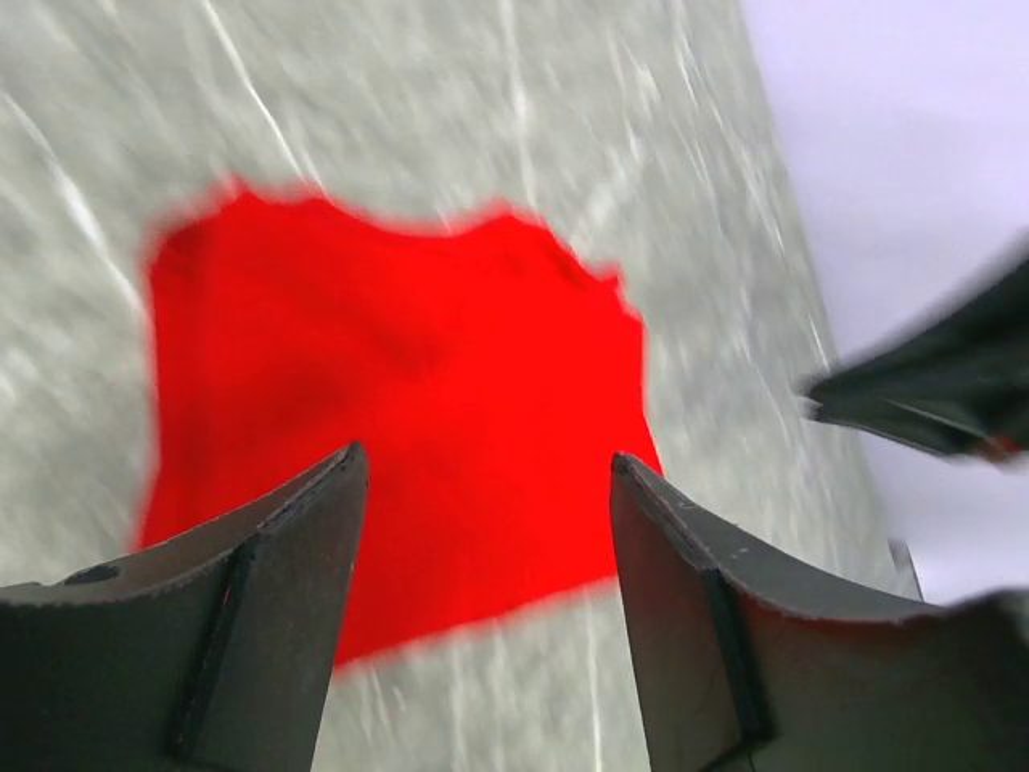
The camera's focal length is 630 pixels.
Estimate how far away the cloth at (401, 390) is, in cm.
33.3
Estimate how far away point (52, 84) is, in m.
0.255
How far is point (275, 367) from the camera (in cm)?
29.4
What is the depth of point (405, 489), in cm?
32.3
